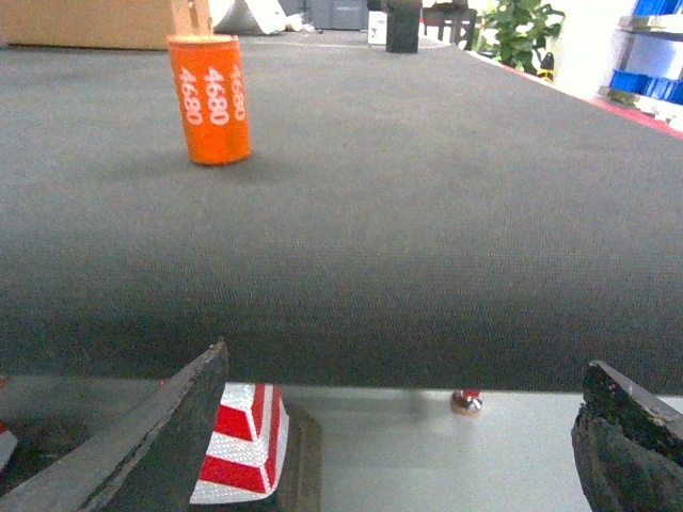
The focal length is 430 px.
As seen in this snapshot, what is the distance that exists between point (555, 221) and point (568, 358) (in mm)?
78

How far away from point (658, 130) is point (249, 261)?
1.493 feet

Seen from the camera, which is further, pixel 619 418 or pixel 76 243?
pixel 76 243

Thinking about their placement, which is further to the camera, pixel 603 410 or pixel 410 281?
pixel 410 281

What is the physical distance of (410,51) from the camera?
116.2 cm

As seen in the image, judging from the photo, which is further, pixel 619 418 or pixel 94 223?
pixel 94 223

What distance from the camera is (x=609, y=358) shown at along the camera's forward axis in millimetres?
213

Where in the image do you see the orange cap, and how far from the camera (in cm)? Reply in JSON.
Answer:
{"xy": [210, 99], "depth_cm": 28.1}

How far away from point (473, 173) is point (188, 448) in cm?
27.9

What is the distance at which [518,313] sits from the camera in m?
0.207

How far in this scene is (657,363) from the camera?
0.707ft

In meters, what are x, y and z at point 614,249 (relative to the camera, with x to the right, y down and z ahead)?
(0.139, -0.009, 0.223)

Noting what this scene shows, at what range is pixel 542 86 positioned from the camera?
2.239 feet

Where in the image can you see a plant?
(517, 32)

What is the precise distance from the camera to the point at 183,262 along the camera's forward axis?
0.206m

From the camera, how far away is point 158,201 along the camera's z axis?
255 mm

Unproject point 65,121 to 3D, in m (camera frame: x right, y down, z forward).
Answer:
(-0.275, -0.141, 0.414)

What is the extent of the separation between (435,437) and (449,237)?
950 mm

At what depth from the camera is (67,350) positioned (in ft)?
0.703
